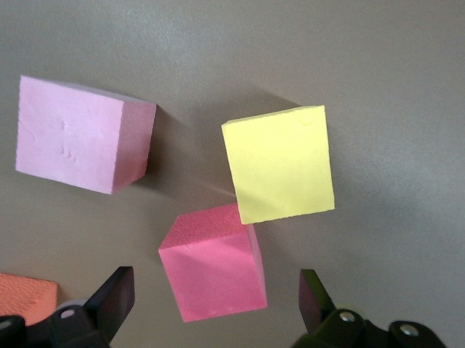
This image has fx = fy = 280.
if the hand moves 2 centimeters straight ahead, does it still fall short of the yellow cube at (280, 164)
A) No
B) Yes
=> A
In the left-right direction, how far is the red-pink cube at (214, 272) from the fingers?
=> 0.3 centimeters left
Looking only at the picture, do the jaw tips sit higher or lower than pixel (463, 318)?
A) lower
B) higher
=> B
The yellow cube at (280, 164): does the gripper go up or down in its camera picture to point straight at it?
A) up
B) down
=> A
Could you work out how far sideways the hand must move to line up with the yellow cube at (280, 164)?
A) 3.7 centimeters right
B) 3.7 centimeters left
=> A
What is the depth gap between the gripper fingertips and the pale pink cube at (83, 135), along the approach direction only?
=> 1.3 centimeters
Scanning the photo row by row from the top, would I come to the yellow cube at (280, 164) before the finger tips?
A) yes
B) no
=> A
